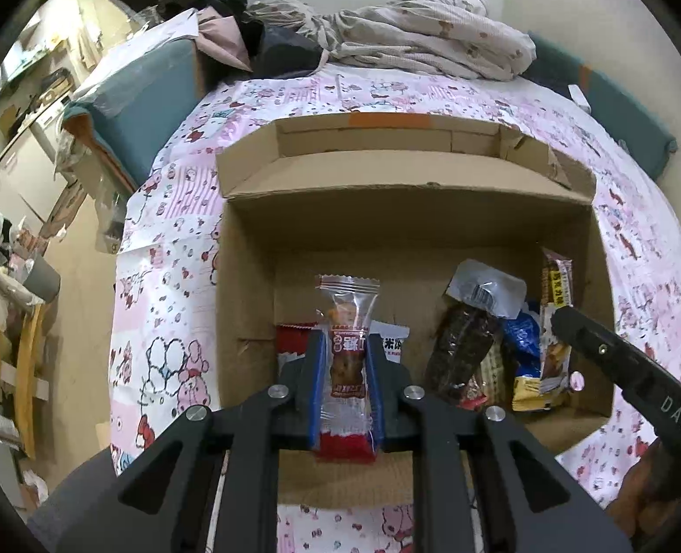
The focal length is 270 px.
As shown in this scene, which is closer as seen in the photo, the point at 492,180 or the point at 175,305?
the point at 492,180

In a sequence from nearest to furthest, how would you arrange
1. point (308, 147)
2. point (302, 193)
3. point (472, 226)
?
point (302, 193)
point (472, 226)
point (308, 147)

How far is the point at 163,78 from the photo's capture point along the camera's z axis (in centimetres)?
34.8

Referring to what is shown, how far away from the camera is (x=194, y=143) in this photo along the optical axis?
394 millimetres

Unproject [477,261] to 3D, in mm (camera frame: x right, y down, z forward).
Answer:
(132, -14, 236)

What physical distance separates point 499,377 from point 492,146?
277mm

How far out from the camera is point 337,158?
0.221m

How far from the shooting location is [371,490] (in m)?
0.124

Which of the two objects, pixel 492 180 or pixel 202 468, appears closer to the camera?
pixel 202 468

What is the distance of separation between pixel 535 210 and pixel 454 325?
4.60 inches

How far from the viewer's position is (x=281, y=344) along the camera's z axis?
8.30 inches

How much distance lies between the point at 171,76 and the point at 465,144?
606 millimetres

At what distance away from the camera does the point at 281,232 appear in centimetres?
19.2

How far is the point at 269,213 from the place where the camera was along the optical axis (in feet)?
0.537

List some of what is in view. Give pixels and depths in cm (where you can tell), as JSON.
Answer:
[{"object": "pink cartoon-print sheet", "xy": [167, 238], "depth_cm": 30.9}, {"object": "yellow packet", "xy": [533, 390], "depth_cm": 16.6}, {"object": "teal cushion", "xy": [141, 103], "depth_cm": 29.9}, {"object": "open cardboard box", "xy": [250, 264], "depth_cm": 18.0}, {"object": "dark snack bar", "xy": [463, 342], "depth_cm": 20.3}, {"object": "clear red-labelled snack packet", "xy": [348, 364]}]

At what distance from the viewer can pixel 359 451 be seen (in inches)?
6.31

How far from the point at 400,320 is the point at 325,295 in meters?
0.118

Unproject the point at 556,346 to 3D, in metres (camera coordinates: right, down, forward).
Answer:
(0.123, 0.041, 0.113)
